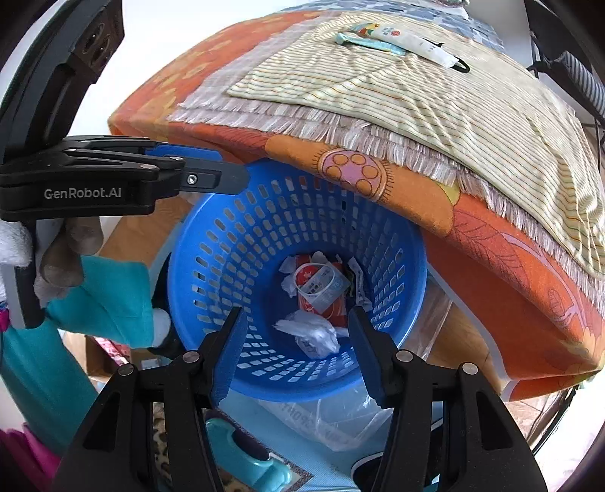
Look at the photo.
How far into the scene is pixel (385, 111), counting from the camera?
Answer: Roughly 169mm.
Do you think pixel (364, 387) or pixel (258, 158) is closer to the camera?
Answer: Pixel (258, 158) is in front.
depth from camera for pixel (132, 402)
Answer: It's about 47mm away.
